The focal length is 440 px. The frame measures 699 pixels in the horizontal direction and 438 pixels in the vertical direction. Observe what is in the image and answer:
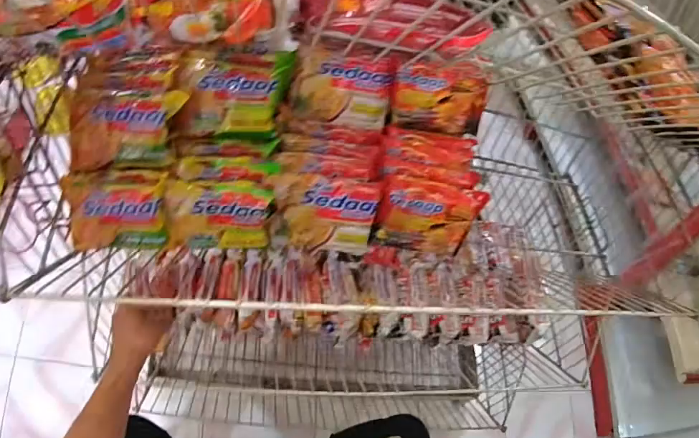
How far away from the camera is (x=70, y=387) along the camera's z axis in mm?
947

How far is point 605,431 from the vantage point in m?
1.19

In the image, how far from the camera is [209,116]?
0.52m

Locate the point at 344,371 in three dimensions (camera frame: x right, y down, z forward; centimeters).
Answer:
(-0.7, 40.7, 113.6)

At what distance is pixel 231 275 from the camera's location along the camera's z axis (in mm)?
770

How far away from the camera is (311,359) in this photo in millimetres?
1132

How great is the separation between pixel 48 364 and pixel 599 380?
1720 millimetres

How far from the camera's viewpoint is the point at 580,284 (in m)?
0.83

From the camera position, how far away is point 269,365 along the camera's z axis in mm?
1102

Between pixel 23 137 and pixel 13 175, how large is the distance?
0.04 metres

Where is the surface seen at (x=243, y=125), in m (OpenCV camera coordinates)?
(-0.128, -0.119, 0.533)

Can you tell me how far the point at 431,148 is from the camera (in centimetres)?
63.3

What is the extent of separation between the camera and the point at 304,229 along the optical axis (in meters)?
0.55

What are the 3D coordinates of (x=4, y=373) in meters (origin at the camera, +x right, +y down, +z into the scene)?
(-0.946, 0.396, 0.884)

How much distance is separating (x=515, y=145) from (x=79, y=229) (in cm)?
140.9
